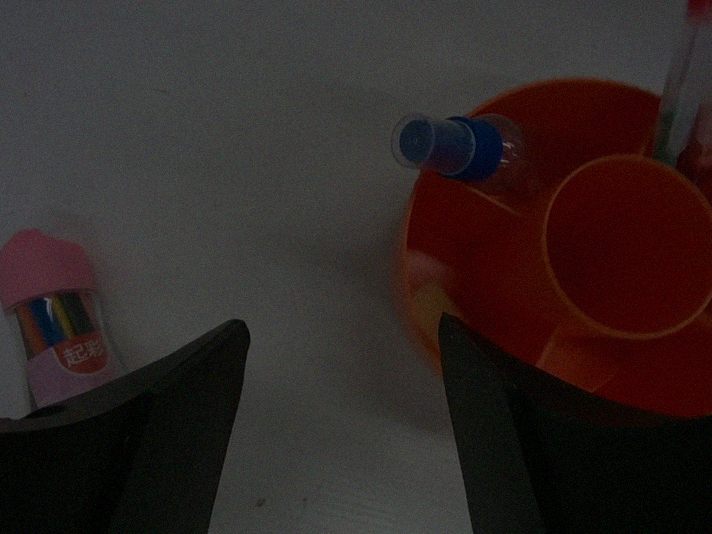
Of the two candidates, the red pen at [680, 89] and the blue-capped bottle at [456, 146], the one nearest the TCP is the blue-capped bottle.
